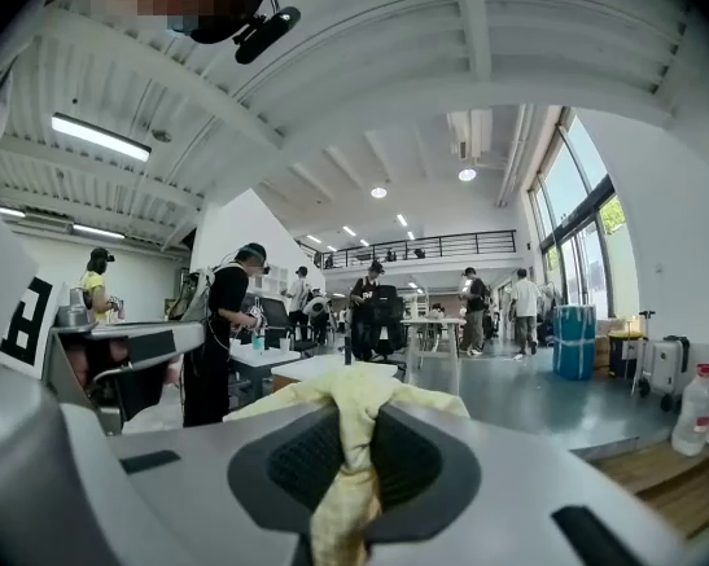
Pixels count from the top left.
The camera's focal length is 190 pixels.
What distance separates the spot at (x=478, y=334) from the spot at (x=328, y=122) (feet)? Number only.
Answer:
14.0
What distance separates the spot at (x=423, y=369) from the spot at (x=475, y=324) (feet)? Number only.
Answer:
5.9
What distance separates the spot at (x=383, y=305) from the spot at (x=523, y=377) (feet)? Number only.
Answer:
7.3
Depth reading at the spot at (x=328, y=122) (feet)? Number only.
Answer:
5.1
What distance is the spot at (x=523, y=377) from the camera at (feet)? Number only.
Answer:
6.5
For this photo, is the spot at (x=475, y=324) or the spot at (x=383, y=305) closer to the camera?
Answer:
spot at (x=383, y=305)
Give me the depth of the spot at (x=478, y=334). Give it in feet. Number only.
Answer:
11.6
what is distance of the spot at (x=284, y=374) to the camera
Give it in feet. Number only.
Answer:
3.2
